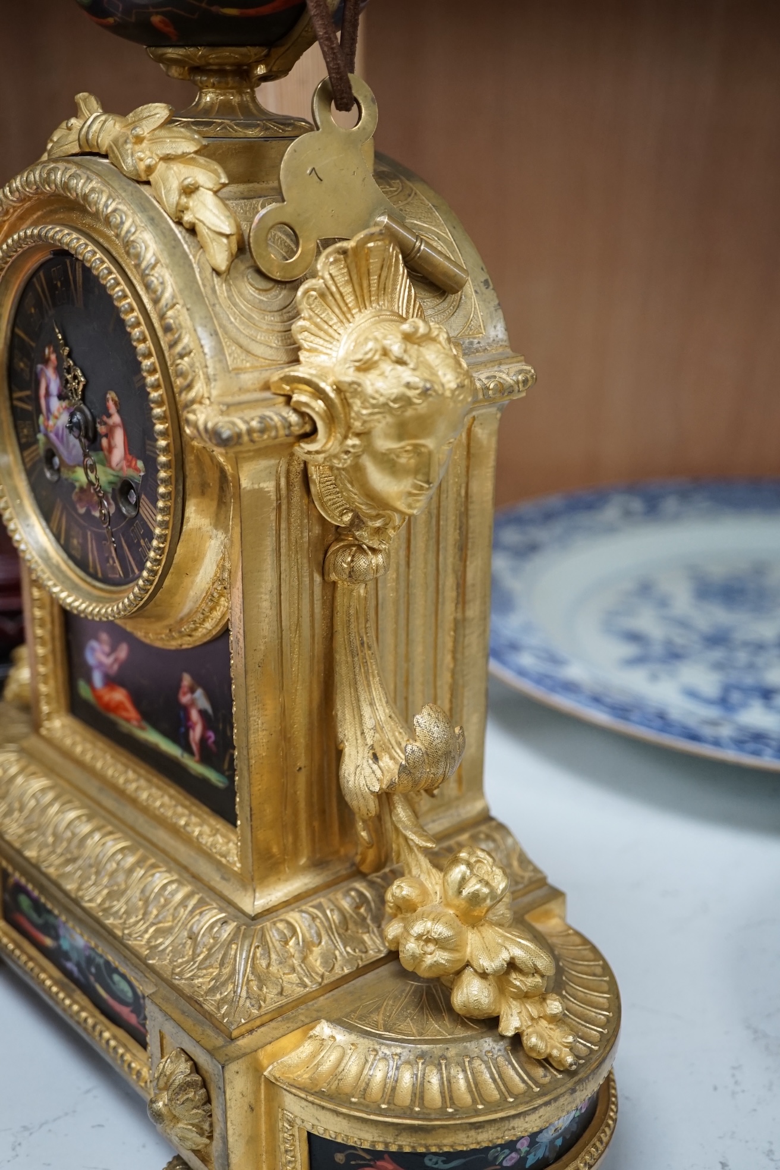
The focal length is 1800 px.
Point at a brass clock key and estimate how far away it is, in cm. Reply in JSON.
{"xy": [340, 198], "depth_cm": 42.4}
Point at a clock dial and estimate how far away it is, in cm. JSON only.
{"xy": [83, 420], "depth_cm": 45.9}
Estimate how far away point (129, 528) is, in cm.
45.7
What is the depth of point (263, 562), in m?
0.428
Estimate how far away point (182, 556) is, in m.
0.438
